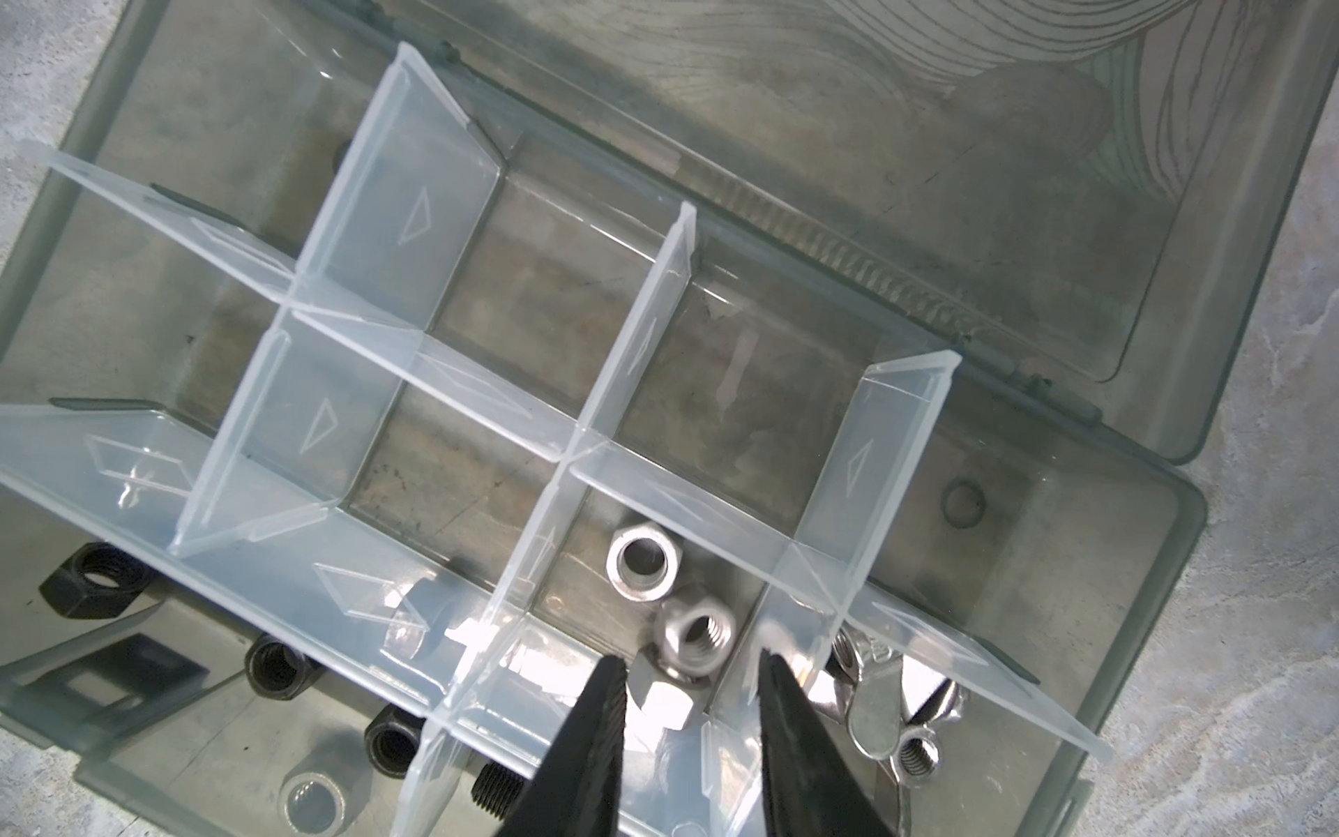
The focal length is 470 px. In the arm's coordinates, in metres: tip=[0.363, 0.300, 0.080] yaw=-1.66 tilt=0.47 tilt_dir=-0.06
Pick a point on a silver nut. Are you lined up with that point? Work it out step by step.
Silver nut: at (694, 620)
Where the gripper would land: (684, 567)
Error right in the image ≈ 0.003 m
Error up in the image ≈ -0.015 m
Image right, in the arm's axes = (cos(yaw), sin(yaw)) = (cos(-1.66), sin(-1.66)) = (-0.089, -0.996)
Image up, in the arm's axes = (-sin(yaw), cos(yaw)) = (0.996, -0.089)
Move = error right * image right + error up * image up = 0.003 * (-0.089, -0.996) + (-0.015) * (0.996, -0.089) = (-0.015, -0.002) m
Goal = tip + move = (0.363, 0.300) + (-0.015, -0.002) = (0.348, 0.298) m
Length of the move = sqrt((-0.015)^2 + (-0.002)^2) = 0.015 m
Lined up (within 0.02 m)? 0.015 < 0.02, so yes
